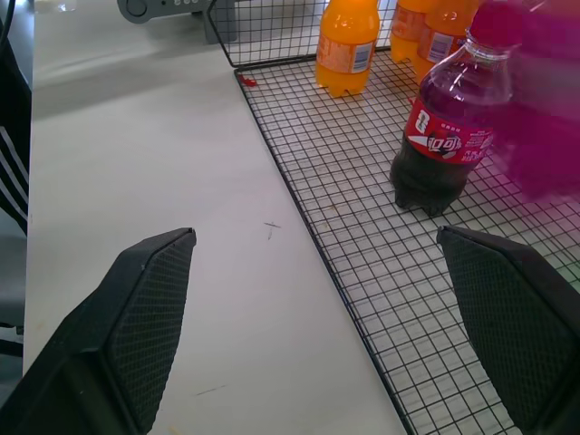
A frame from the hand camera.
distance from camera to the point at (x=180, y=277)?
(A) 2in
(B) 6in
(C) 3in
(D) 1in
Answer: (C)
distance from camera to the point at (x=227, y=194)?
(A) 12in
(B) 3in
(C) 2in
(D) 6in
Answer: (A)
distance from camera to the point at (x=497, y=14)?
(A) 8in
(B) 73in
(C) 35in
(D) 17in
Answer: (A)
